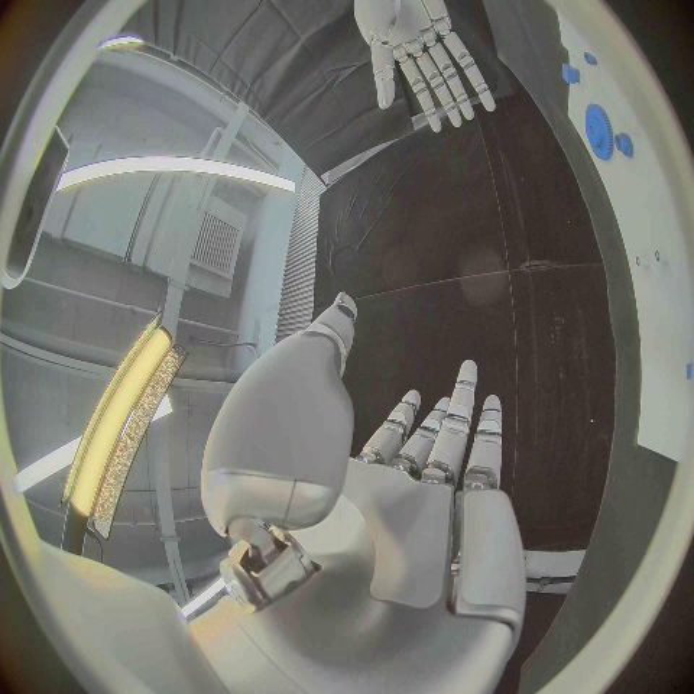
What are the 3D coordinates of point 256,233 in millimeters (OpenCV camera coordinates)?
(-993, -971, 1804)

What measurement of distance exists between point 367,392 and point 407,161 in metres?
0.994

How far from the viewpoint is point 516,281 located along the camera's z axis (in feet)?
1.705

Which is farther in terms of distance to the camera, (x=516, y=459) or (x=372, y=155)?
(x=372, y=155)

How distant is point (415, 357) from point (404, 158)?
879mm

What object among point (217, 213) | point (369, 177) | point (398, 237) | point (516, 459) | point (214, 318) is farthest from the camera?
point (214, 318)

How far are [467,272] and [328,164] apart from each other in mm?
1161

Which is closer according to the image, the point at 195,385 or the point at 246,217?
the point at 195,385

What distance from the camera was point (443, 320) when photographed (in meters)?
0.687

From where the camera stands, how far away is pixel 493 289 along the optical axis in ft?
1.888

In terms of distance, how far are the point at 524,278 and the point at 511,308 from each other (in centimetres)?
10.2

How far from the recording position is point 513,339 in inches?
20.48

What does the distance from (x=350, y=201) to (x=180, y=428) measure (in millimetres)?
1958

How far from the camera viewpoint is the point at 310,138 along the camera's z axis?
1.017 meters

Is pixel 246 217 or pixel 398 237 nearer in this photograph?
pixel 398 237

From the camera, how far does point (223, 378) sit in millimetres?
1647

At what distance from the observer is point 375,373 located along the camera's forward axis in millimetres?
848

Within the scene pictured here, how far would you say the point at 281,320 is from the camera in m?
1.501

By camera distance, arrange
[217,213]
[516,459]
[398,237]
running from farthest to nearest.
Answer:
[217,213] → [398,237] → [516,459]

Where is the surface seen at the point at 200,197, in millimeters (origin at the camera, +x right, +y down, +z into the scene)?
(-1350, -1083, 1255)

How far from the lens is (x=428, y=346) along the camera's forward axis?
0.713 m

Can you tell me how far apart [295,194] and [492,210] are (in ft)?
5.939

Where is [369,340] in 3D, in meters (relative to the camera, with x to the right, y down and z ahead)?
(0.087, -0.027, 0.887)
